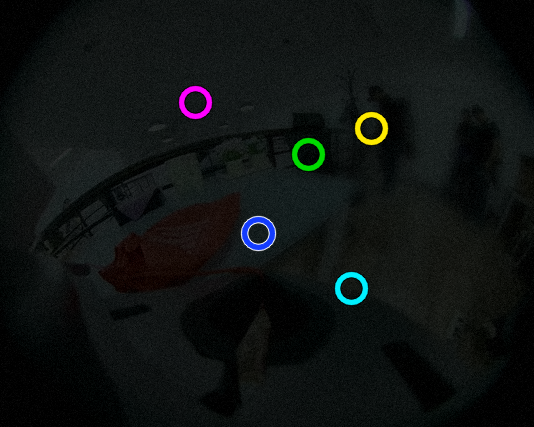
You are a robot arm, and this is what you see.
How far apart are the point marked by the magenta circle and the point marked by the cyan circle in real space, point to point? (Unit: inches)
I get 238.7 inches.
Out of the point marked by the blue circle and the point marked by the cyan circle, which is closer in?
Should be the point marked by the blue circle.
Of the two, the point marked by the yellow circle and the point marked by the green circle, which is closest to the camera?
It's the point marked by the green circle.
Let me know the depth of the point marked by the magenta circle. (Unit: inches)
I'd estimate 132.4 inches.
